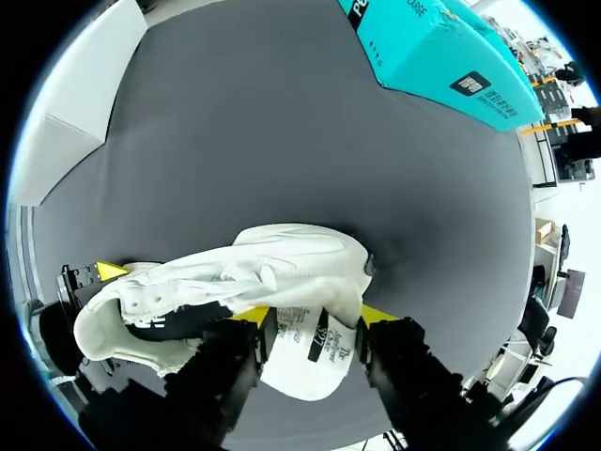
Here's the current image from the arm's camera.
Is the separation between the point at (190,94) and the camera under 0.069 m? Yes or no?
No

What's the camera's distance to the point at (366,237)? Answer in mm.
208 mm

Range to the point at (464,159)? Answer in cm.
23.9 cm

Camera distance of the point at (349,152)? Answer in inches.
7.8 in

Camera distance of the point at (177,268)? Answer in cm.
14.0 cm

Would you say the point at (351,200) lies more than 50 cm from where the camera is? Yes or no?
No

